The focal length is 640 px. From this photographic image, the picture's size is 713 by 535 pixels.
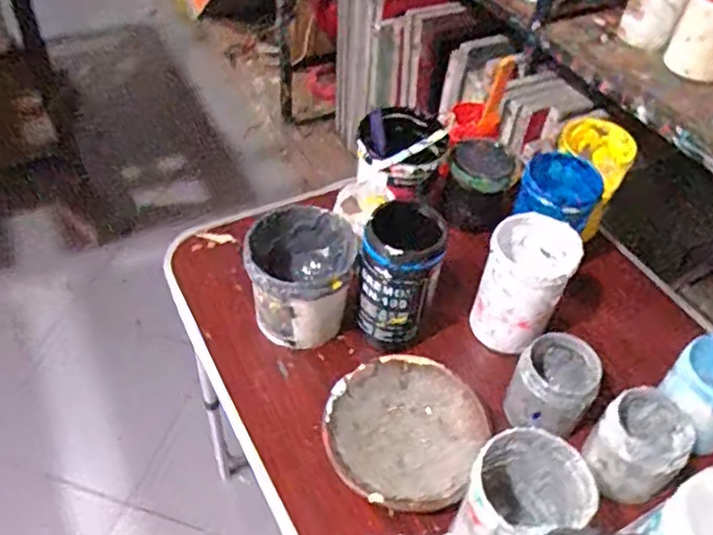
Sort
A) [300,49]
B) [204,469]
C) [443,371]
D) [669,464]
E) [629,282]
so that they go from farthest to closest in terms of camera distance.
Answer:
1. [300,49]
2. [204,469]
3. [629,282]
4. [443,371]
5. [669,464]

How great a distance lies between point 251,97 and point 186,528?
1.384 meters

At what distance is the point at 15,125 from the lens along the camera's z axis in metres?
1.758

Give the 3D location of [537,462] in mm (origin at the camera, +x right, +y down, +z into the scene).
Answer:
(159, 171, 561)

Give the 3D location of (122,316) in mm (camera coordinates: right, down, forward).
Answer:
(-595, 124, 1626)

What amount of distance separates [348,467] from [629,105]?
78.4cm

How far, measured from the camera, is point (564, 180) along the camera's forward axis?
81.1cm

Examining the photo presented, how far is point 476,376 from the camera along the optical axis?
76.5cm

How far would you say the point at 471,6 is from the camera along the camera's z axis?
1.330 metres

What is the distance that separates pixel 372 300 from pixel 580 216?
26.8 cm

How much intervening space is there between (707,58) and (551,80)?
0.260m

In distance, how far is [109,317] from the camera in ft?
5.371

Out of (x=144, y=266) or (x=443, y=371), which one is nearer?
(x=443, y=371)

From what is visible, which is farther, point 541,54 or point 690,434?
point 541,54

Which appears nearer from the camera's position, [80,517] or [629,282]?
[629,282]

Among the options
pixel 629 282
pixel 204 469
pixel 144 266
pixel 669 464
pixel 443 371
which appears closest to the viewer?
pixel 669 464

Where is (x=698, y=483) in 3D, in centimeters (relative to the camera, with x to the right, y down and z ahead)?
(27.3, 17.3, 51.3)

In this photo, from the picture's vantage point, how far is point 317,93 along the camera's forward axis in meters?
2.130

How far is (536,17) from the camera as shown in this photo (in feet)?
3.804

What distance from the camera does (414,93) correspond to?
5.050 feet

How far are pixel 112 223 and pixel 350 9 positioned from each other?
0.944 m

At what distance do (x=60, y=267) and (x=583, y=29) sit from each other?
4.381 ft

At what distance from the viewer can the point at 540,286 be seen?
68.4cm
